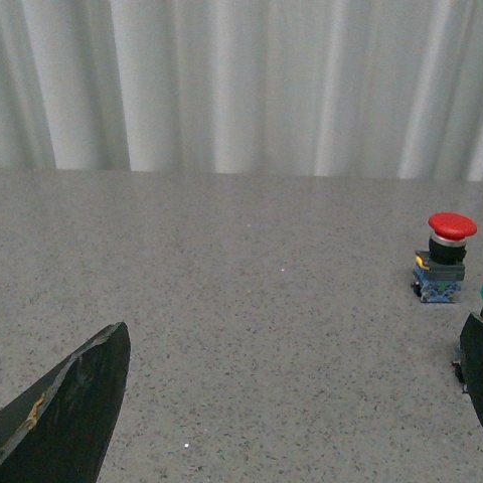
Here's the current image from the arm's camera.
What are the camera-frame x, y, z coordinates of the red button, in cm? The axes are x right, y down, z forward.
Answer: (16.8, -1.7, 33.2)
